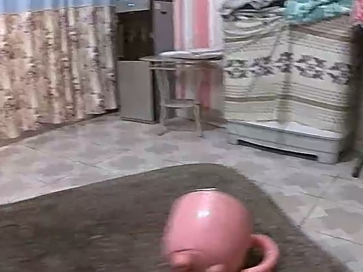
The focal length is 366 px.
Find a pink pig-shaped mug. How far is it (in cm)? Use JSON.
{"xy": [213, 241], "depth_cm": 30.9}
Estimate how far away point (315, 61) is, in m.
1.812
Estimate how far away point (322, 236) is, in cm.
133.2
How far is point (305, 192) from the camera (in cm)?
167.3
